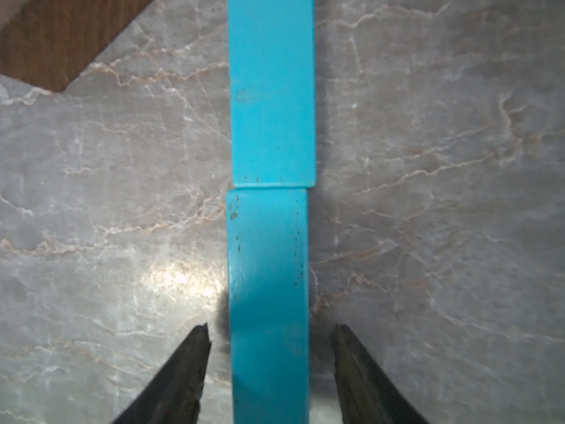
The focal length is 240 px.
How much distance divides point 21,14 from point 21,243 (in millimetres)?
94

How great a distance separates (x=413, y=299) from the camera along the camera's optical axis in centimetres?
9.6

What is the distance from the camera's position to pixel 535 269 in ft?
0.302

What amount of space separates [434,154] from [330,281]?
0.194 ft

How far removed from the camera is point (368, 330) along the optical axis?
0.099m

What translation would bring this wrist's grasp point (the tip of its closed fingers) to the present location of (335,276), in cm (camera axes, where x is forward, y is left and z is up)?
(0.2, -2.7, 2.5)

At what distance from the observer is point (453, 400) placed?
9.8cm

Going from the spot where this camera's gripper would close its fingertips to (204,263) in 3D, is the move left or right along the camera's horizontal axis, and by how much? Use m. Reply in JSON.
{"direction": "left", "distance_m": 0.028}

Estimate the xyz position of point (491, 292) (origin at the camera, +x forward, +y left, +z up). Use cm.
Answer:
(9.4, -7.7, -2.7)

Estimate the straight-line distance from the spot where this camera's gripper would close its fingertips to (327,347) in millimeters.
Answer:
25

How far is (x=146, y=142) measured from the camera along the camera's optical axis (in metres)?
0.099

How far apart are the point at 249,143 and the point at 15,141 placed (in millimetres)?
120

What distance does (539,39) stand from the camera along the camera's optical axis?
8.6 centimetres

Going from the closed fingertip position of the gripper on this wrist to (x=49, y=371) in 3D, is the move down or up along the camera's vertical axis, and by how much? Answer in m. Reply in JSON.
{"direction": "down", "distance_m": 0.026}

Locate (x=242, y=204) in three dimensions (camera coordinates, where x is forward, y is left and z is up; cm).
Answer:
(8.1, 1.4, 0.2)

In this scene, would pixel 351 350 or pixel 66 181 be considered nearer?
pixel 351 350

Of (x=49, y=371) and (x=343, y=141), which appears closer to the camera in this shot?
(x=343, y=141)

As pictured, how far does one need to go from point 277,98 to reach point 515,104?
0.273ft

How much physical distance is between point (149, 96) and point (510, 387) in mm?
178

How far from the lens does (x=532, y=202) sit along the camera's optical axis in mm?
90

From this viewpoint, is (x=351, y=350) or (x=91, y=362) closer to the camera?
(x=351, y=350)

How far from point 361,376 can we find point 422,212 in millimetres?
57

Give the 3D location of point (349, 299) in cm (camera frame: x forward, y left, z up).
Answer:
(9.8, -2.7, -3.2)

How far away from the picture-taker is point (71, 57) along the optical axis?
0.303 ft

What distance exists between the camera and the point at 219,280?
0.102 meters
